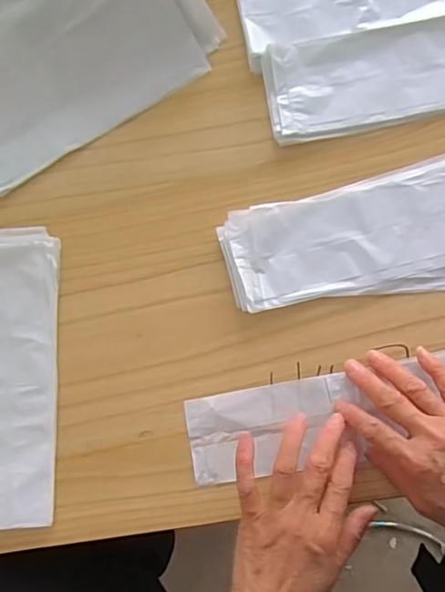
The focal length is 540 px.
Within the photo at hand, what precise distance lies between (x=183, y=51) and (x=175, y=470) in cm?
37.2

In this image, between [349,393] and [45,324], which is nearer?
[349,393]

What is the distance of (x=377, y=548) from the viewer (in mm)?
835

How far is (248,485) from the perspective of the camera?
0.377 meters

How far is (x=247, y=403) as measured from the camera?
0.443 metres

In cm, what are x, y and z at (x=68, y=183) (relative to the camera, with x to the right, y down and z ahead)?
(-13.9, -10.0, 50.7)

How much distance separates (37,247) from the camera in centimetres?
48.8

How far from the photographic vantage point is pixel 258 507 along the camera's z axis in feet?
1.239

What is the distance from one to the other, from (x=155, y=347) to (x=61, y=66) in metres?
0.262

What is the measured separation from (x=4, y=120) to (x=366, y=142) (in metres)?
0.323

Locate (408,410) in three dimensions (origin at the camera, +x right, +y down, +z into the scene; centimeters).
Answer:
(13.7, 8.5, 38.5)

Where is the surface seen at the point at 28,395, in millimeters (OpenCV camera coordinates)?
(-169, 89, 471)

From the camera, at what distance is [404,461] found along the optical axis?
0.371m

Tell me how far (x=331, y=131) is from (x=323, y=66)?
60 mm

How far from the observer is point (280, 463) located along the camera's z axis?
0.382m

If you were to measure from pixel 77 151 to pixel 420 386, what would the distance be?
0.364 m

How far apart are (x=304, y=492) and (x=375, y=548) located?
1.862 feet

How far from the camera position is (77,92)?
0.505 meters

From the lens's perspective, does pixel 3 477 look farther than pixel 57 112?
No

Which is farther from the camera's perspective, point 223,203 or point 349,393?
point 223,203

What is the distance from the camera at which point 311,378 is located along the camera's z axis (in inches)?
17.39
